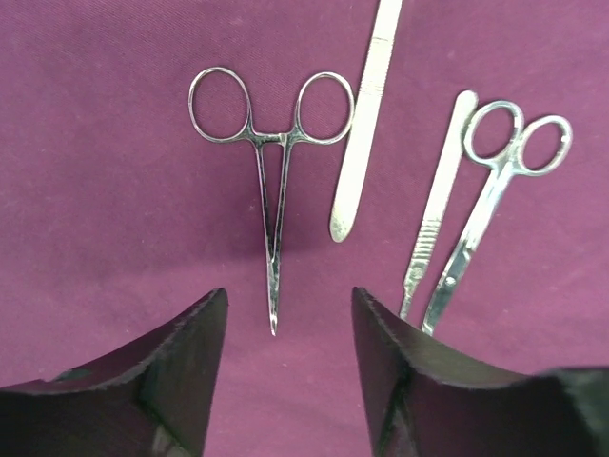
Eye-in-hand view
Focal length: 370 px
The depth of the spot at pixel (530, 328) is 9 in.
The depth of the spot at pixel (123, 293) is 7 in.
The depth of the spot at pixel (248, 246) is 7 in.
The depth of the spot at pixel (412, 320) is 8 in.
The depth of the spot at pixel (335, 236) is 7 in.
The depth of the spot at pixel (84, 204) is 6 in.
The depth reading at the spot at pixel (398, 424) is 3 in.
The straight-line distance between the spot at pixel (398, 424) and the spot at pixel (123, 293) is 6 in.
